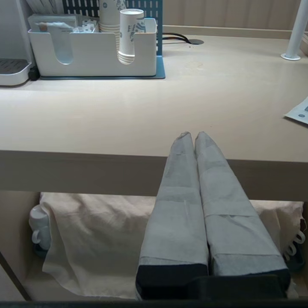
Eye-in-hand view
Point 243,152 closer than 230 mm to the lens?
Nope.

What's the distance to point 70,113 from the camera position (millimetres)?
It's 554 mm away.

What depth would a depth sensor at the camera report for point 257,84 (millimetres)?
Roughly 668 mm from the viewpoint.

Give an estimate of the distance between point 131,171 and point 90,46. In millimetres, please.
Approximately 337 mm.

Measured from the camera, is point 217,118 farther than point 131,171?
Yep.

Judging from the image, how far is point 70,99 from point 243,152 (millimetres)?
Somewhere around 375 mm.

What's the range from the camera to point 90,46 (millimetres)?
Approximately 637 mm.

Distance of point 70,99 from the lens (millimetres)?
About 602 mm.

